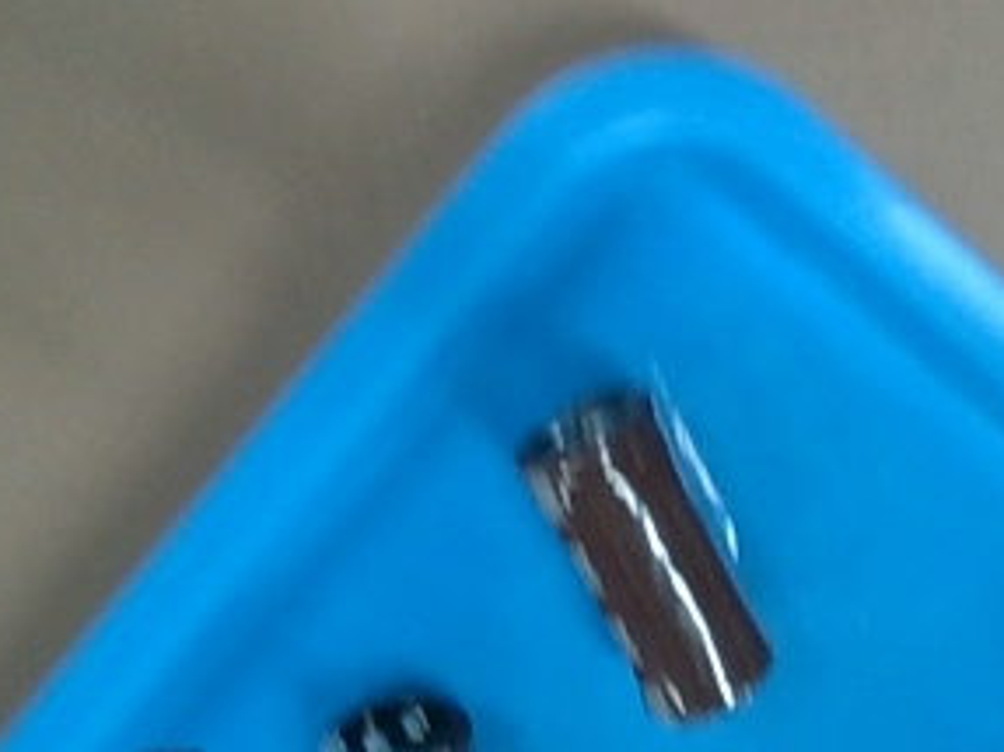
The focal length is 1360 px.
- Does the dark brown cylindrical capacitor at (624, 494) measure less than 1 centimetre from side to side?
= No.
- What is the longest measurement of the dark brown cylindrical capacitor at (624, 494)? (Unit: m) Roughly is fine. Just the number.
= 0.07
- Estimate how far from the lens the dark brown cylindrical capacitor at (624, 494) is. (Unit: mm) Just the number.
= 251
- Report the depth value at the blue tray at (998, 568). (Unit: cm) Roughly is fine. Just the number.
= 29
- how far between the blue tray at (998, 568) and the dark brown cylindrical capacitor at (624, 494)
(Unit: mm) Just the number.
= 89
